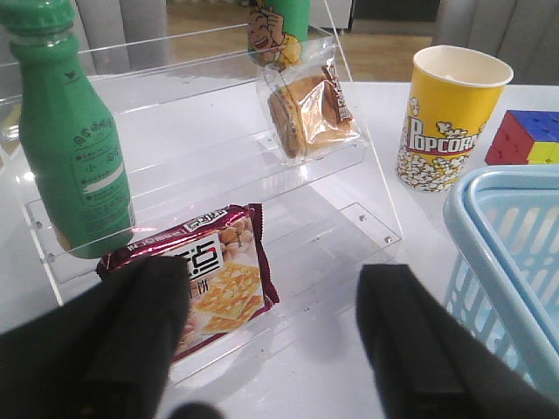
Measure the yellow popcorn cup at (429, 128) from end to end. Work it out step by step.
Real size ≈ 19.8 cm
Opposite edges: (401, 180), (472, 50)
Size in pixels = sqrt((472 - 401)^2 + (180 - 50)^2) = 148 px
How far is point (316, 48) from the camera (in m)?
0.46
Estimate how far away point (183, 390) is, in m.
0.39
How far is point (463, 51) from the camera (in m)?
0.58
